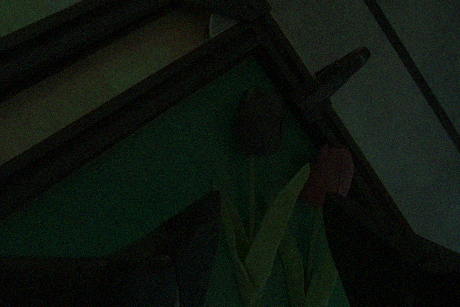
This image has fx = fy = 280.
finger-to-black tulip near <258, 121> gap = 8.2 cm
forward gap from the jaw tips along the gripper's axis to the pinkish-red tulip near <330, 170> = 7.7 cm
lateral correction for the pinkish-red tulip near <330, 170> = Right
